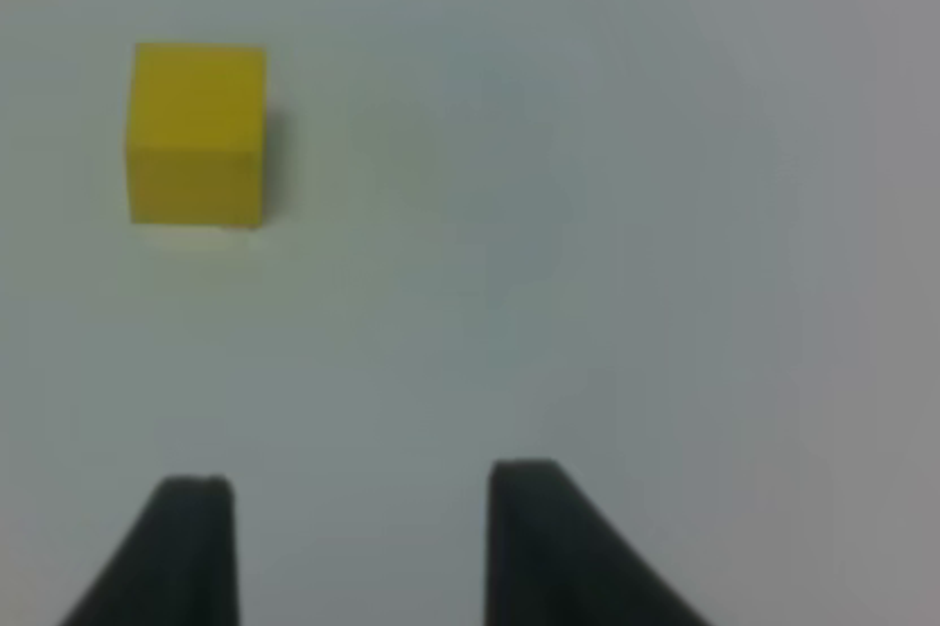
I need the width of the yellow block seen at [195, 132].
About 39 mm

